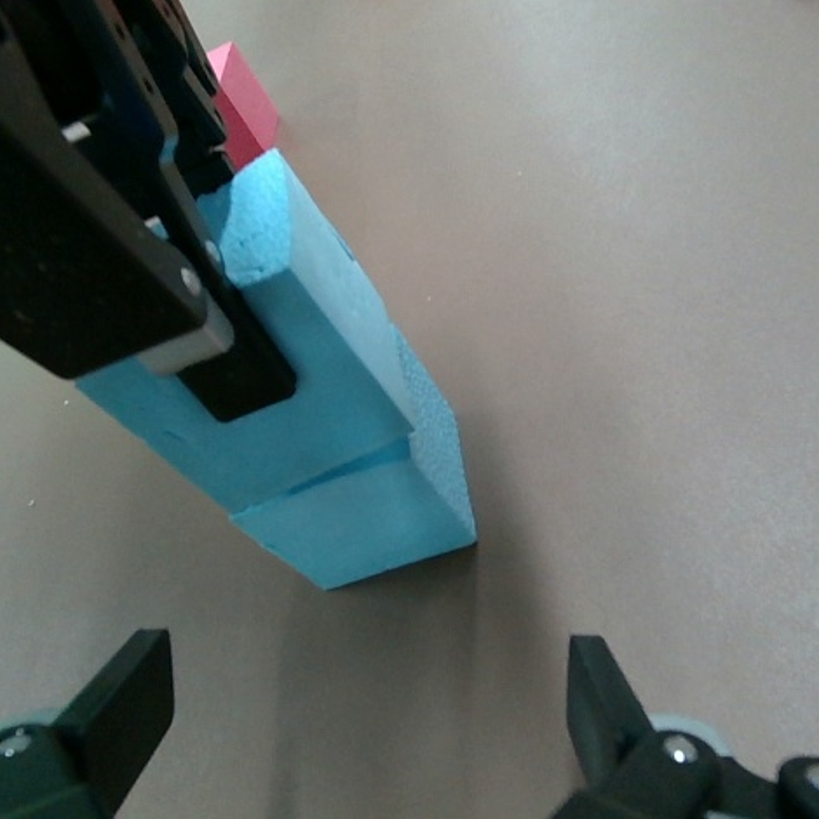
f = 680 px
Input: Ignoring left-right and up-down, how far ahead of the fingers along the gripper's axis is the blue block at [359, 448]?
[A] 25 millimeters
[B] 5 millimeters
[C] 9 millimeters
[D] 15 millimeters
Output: A
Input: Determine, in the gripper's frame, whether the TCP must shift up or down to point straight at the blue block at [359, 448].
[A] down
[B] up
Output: B
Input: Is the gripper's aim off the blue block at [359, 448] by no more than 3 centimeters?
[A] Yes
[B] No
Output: B
